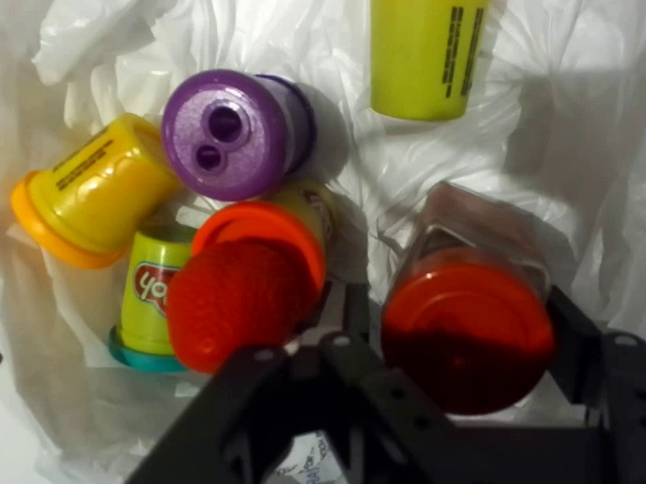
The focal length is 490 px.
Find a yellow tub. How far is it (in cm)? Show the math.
Location: (103, 185)
Edge pixels: (74, 153), (130, 242)
Size in pixels = √((130 - 74)² + (242 - 153)²) = 105 px
Real size ≈ 4.1 cm
Depth = focal length · real size / size in pixels = 490 · 4.1 / 105 = 19.1 cm
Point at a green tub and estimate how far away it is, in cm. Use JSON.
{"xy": [147, 296], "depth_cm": 20.7}
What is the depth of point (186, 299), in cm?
14.6
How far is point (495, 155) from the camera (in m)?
0.211
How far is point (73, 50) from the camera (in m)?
0.196
